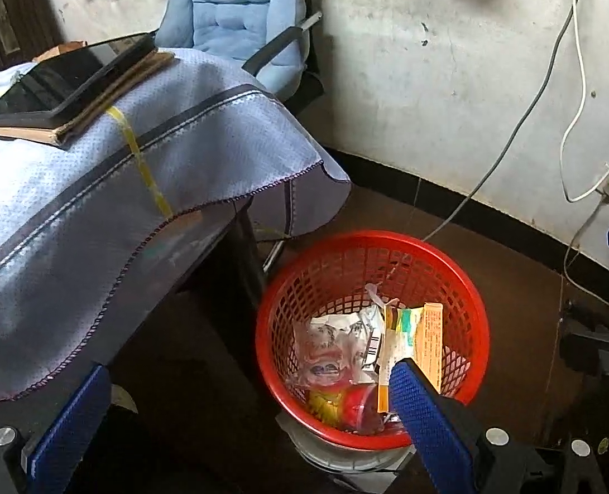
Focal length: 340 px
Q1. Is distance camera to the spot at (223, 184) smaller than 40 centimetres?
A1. yes

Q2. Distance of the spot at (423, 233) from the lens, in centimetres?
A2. approx. 106.6 centimetres

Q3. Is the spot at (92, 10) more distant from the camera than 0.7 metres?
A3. yes

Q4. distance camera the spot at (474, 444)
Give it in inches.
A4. approx. 2.6 inches

